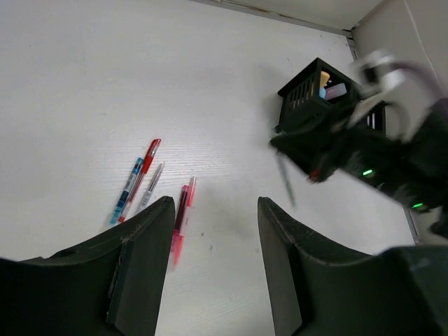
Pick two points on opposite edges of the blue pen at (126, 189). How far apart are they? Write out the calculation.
True size ~ 11.0 cm
Opposite edges: (111, 224), (141, 158)
Apparent size = sqrt((141 - 111)**2 + (224 - 158)**2) = 72 px
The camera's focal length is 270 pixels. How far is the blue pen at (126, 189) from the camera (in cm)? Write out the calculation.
Depth = focal length * true size / apparent size = 270 * 11.0 / 72 = 41.2 cm
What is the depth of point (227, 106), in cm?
54.9
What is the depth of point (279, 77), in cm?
64.0
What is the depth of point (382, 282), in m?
0.04
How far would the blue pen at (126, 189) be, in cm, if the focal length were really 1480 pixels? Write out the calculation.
Depth = focal length * true size / apparent size = 1480 * 11.0 / 72 = 226.1 cm
